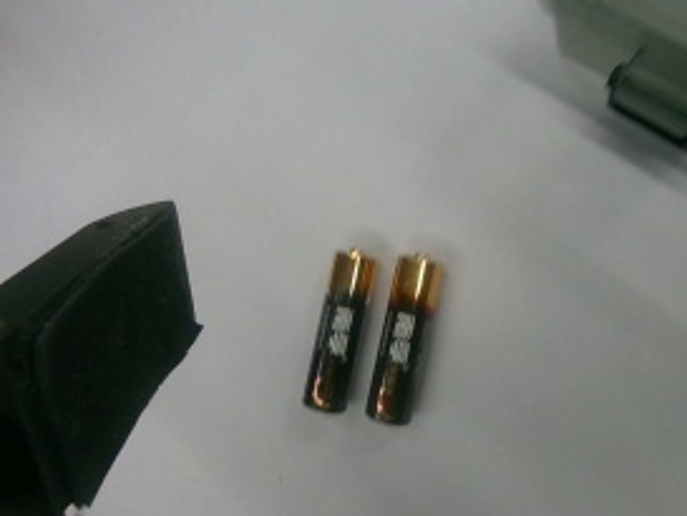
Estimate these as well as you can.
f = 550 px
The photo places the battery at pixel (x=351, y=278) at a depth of 17 centimetres.
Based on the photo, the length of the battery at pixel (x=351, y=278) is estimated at 5 centimetres.
